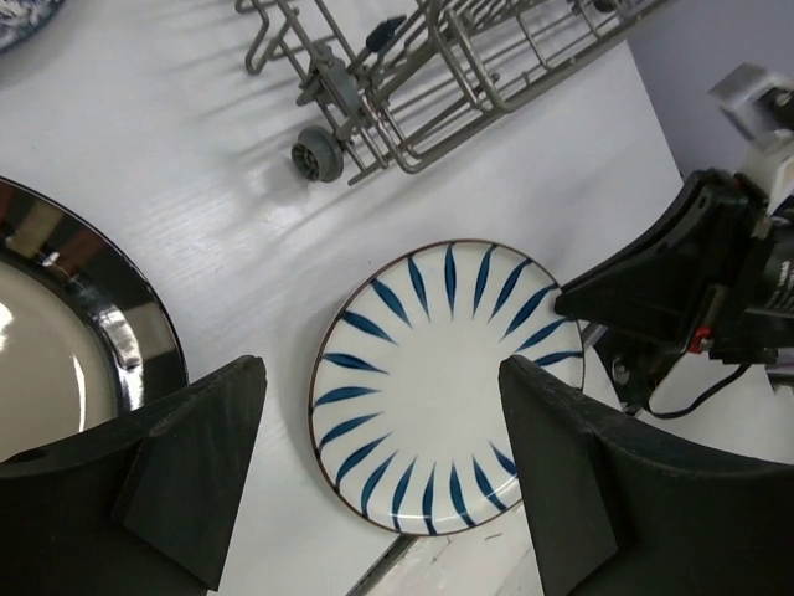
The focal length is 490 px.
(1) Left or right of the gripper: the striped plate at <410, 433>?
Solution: right
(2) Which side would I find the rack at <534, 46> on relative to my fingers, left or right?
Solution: right
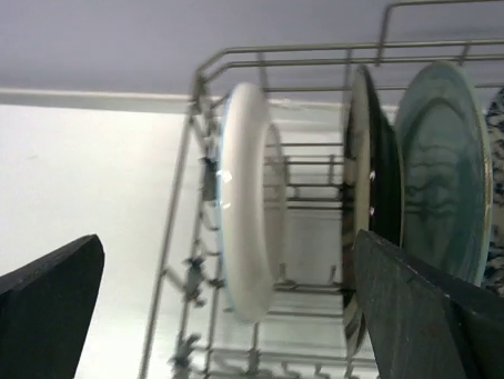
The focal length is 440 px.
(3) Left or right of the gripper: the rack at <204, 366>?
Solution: left
